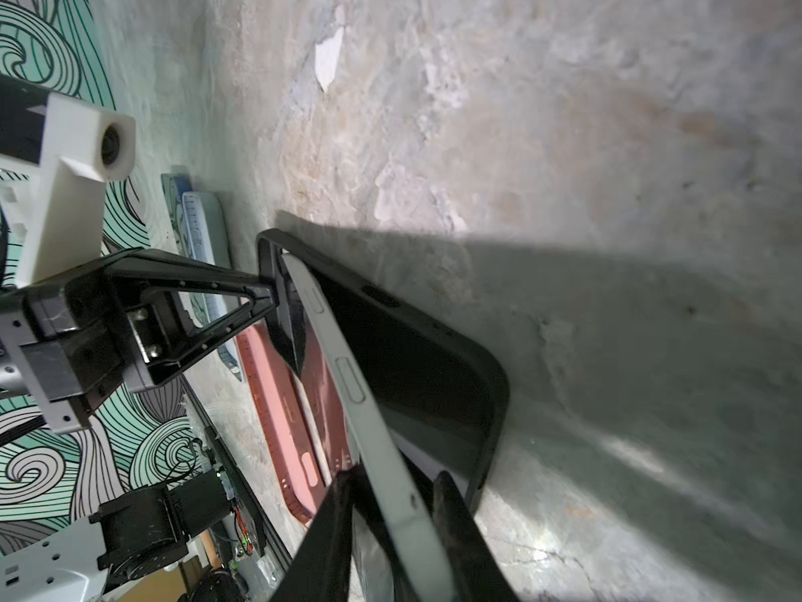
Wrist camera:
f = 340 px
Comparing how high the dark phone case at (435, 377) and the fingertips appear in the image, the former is higher.
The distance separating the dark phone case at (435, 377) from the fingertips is 3.3 cm.
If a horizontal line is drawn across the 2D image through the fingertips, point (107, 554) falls below it.
